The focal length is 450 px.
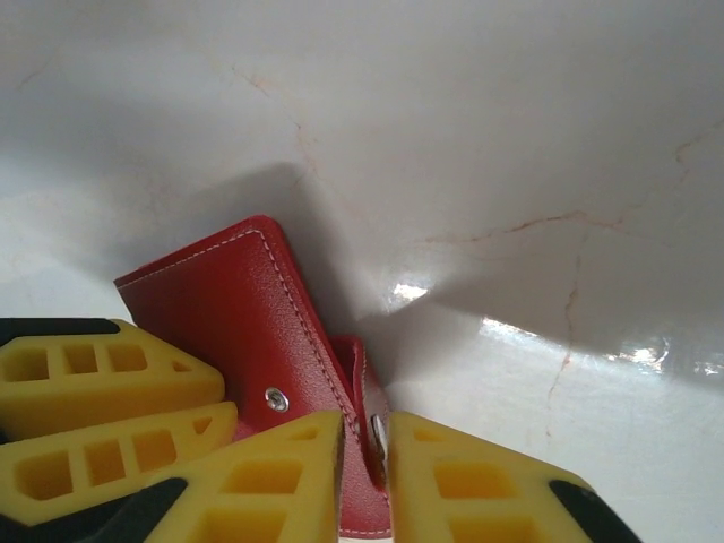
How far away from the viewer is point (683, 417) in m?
0.10

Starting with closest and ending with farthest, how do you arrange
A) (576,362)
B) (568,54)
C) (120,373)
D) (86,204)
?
(568,54)
(576,362)
(120,373)
(86,204)

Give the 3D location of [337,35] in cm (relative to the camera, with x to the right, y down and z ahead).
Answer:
(-0.5, -5.5, 10.4)

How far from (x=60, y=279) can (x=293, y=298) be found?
153mm

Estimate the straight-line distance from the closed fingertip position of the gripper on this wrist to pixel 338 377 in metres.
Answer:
0.03

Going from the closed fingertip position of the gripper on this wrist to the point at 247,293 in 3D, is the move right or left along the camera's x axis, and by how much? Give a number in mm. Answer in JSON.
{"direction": "left", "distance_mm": 33}

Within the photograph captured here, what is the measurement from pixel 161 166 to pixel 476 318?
11.3 centimetres

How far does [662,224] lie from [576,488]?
5.5 cm

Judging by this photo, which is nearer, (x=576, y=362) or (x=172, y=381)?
(x=576, y=362)

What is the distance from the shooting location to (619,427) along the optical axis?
10.5 cm

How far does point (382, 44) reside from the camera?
3.92 inches

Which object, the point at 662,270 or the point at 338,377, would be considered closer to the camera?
the point at 662,270

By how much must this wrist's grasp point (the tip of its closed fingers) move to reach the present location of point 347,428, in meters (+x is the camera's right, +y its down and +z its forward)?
(-0.005, 0.010, 0.028)

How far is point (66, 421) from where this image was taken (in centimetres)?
11.7

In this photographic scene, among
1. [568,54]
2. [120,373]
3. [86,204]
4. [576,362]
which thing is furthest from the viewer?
[86,204]

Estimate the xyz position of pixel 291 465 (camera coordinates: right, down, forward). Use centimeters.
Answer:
(-1.1, 3.1, 7.0)

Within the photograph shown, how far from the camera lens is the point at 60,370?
11.7cm

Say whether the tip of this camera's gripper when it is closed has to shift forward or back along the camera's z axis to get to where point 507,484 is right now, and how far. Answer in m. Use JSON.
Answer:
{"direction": "back", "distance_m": 0.029}

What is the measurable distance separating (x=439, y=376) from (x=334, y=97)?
0.261ft

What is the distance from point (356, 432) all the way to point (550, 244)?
7.0 centimetres

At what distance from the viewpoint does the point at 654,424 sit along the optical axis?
0.10m

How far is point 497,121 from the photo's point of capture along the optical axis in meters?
0.09

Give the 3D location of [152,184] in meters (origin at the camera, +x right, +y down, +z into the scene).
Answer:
(-0.072, -0.030, 0.154)

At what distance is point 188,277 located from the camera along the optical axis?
0.13 m

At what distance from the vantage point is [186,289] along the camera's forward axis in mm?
136

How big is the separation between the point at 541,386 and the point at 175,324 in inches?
4.38
